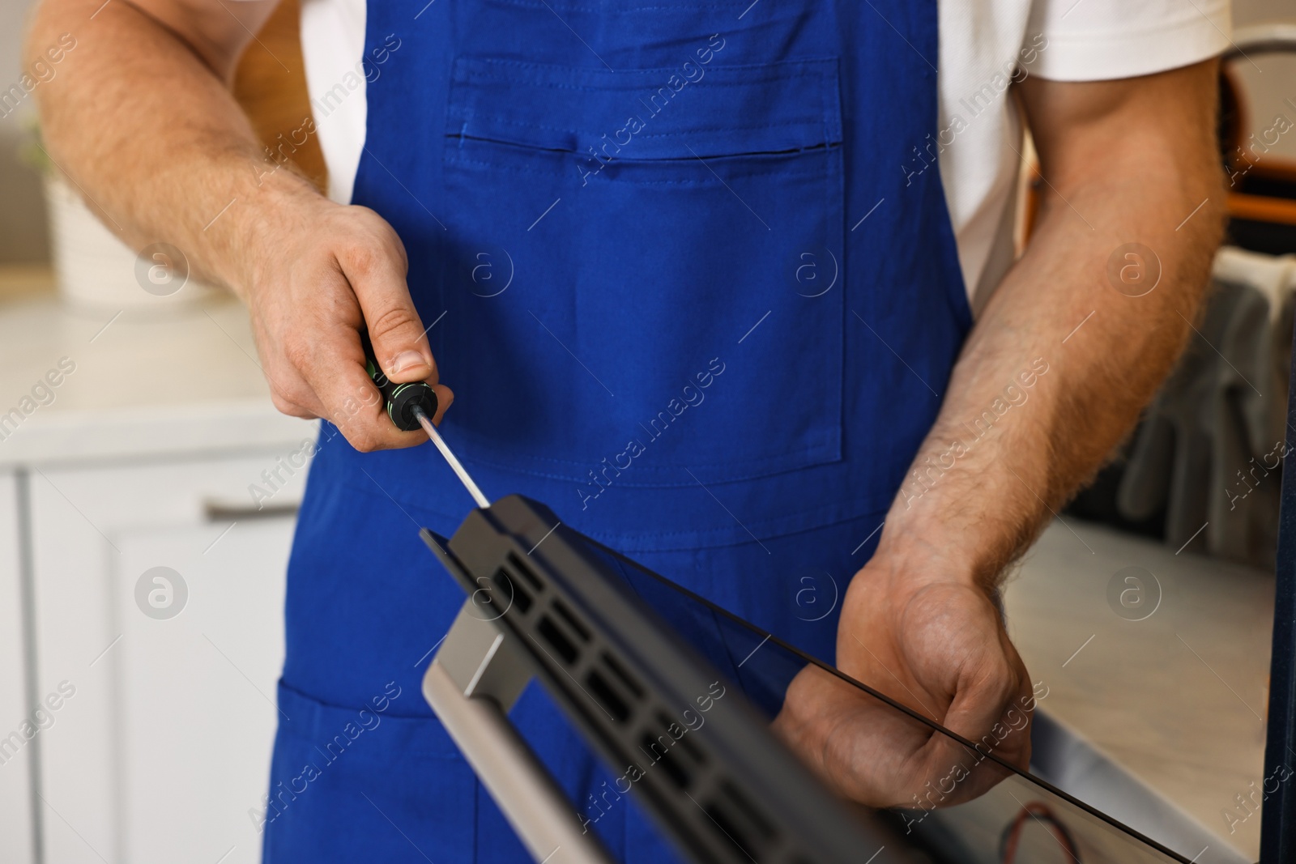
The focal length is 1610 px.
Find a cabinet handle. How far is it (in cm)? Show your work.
Pixel: (246, 511)
Edge pixels: (202, 512), (300, 507)
Size in the image = √((300 − 202)² + (512 − 507)²) = 98 px
Physical size ≈ 8.0 cm
Depth = focal length × physical size / size in the image = 1610 × 8.0 / 98 = 131.4 cm
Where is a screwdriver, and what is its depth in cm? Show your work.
Pixel: (416, 414)
Edge pixels: (360, 332), (489, 505)
Size in the image = √((489 − 360)² + (505 − 332)²) = 216 px
Physical size ≈ 9.6 cm
Depth = focal length × physical size / size in the image = 1610 × 9.6 / 216 = 71.6 cm
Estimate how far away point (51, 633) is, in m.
1.288
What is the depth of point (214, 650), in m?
1.342
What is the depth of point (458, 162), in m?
0.831
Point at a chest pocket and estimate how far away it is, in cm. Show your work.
Pixel: (645, 266)
Edge pixels: (621, 71), (667, 483)
Size in the image = √((667 − 621)² + (483 − 71)²) = 415 px
Physical size ≈ 21.6 cm
Depth = focal length × physical size / size in the image = 1610 × 21.6 / 415 = 83.8 cm
